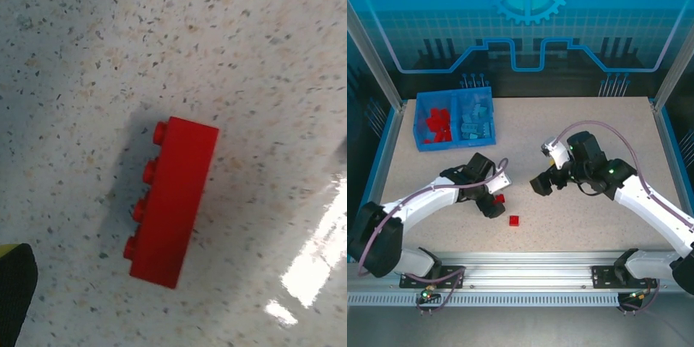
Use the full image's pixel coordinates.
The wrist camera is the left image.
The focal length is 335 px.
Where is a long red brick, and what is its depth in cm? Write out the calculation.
Location: (172, 201)
Endpoints: (146, 280), (190, 121)
Size in the image = √((190 - 146)² + (280 - 121)²) = 165 px
Actual size ≈ 6.5 cm
Depth = focal length · actual size / size in the image = 335 · 6.5 / 165 = 13.2 cm
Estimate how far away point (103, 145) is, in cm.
15.7
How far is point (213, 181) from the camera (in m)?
0.15
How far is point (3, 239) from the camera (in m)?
0.16
